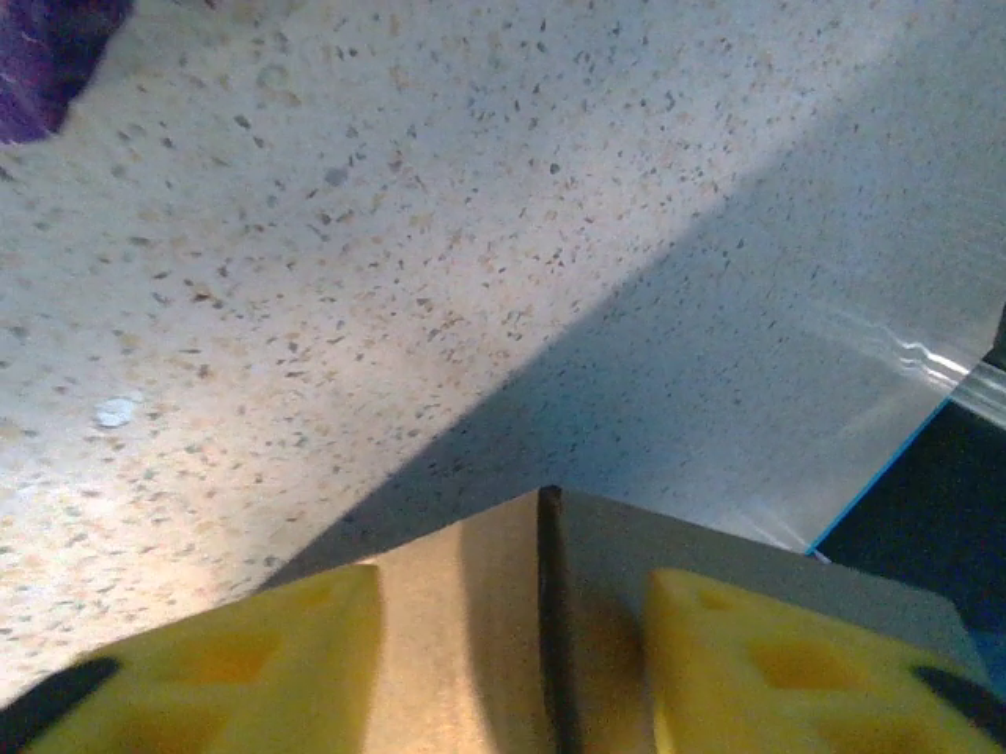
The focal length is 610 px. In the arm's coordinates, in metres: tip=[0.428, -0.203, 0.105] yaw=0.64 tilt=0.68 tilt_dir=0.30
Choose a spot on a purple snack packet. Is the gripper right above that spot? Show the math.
Purple snack packet: at (54, 40)
Where the gripper would land: (292, 332)
Error right in the image ≈ -0.024 m
Error up in the image ≈ 0.069 m
Image right, in the arm's axes = (cos(yaw), sin(yaw)) = (cos(0.64), sin(0.64)) = (0.802, 0.597)
Image up, in the arm's axes = (-sin(yaw), cos(yaw)) = (-0.597, 0.802)
Move = error right · image right + error up · image up = -0.024 · (0.802, 0.597) + 0.069 · (-0.597, 0.802) = (-0.060, 0.041) m
New position = tip + move = (0.428, -0.203) + (-0.060, 0.041) = (0.368, -0.162) m
Distance to move = √((-0.060)² + 0.041²) = 0.073 m
Lined up (within 0.02 m)? 0.073 ≥ 0.02, so no
